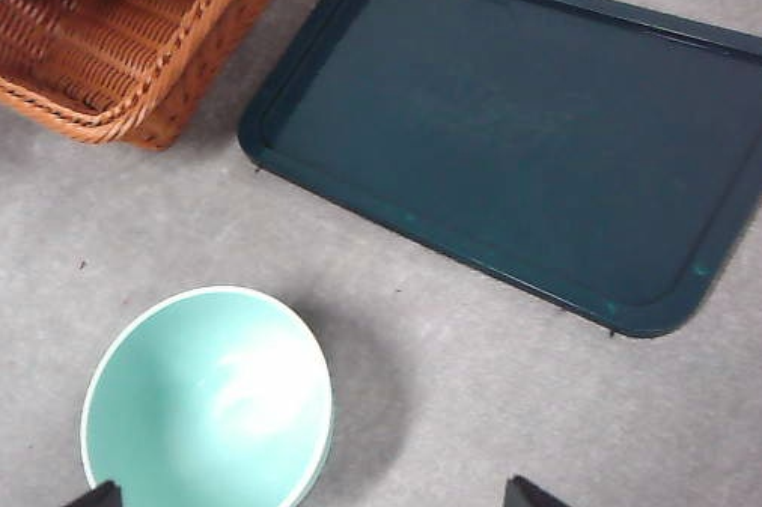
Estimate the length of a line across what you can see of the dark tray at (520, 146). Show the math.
Physical span ≈ 27.4 cm
Edges: (311, 12), (755, 213)
Span in pixels = sqrt((755 - 311)^2 + (213 - 12)^2) = 487 px
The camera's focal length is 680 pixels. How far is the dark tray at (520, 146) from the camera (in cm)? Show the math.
Depth = focal length * physical span / span in pixels = 680 * 27.4 / 487 = 38.3 cm
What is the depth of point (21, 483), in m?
0.382
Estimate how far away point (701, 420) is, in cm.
29.2
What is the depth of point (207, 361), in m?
0.361
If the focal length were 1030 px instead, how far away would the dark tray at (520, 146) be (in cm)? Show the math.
Depth = focal length * physical span / span in pixels = 1030 * 27.4 / 487 = 58.0 cm
